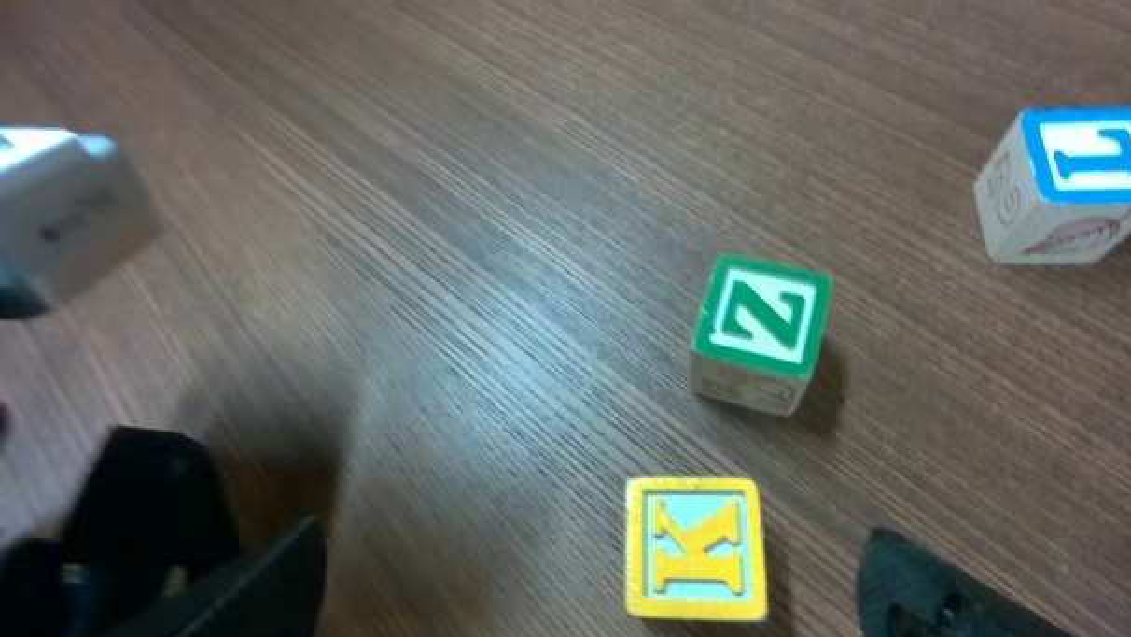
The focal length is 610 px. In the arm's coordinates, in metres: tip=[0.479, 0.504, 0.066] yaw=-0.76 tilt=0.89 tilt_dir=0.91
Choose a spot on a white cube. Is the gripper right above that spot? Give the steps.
White cube: at (1072, 185)
Where the gripper would land: (614, 579)
Gap right in the picture ~ 0.124 m
Gap up in the picture ~ 0.097 m
Picture right, in the arm's axes = (cos(yaw), sin(yaw)) = (cos(-0.76), sin(-0.76)) = (0.725, -0.689)
Picture up, in the arm's axes = (-sin(yaw), cos(yaw)) = (0.689, 0.725)
Move = gap right * picture right + gap up * picture up = 0.124 * (0.725, -0.689) + 0.097 * (0.689, 0.725) = (0.157, -0.015) m
New position = tip + move = (0.479, 0.504) + (0.157, -0.015) = (0.636, 0.489) m
Distance to move = sqrt(0.157**2 + (-0.015)**2) = 0.158 m
Lined up (within 0.02 m)? 0.158 >= 0.02, so no
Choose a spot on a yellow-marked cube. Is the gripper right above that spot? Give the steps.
Yellow-marked cube: at (695, 516)
Where the gripper would land: (614, 579)
Gap right in the picture ~ 0.019 m
Gap up in the picture ~ 0.014 m
Picture right, in the arm's axes = (cos(yaw), sin(yaw)) = (cos(-0.76), sin(-0.76)) = (0.725, -0.689)
Picture up, in the arm's axes = (-sin(yaw), cos(yaw)) = (0.689, 0.725)
Move = gap right * picture right + gap up * picture up = 0.019 * (0.725, -0.689) + 0.014 * (0.689, 0.725) = (0.023, -0.003) m
New position = tip + move = (0.479, 0.504) + (0.023, -0.003) = (0.502, 0.501) m
Distance to move = sqrt(0.023**2 + (-0.003)**2) = 0.023 m
Lined up (within 0.02 m)? 0.023 >= 0.02, so no
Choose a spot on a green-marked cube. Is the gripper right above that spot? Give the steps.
Green-marked cube: at (760, 324)
Where the gripper would land: (614, 579)
Gap right in the picture ~ 0.038 m
Gap up in the picture ~ 0.061 m
Picture right, in the arm's axes = (cos(yaw), sin(yaw)) = (cos(-0.76), sin(-0.76)) = (0.725, -0.689)
Picture up, in the arm's axes = (-sin(yaw), cos(yaw)) = (0.689, 0.725)
Move = gap right * picture right + gap up * picture up = 0.038 * (0.725, -0.689) + 0.061 * (0.689, 0.725) = (0.070, 0.018) m
New position = tip + move = (0.479, 0.504) + (0.070, 0.018) = (0.549, 0.522) m
Distance to move = sqrt(0.070**2 + 0.018**2) = 0.072 m
Lined up (within 0.02 m)? 0.072 >= 0.02, so no
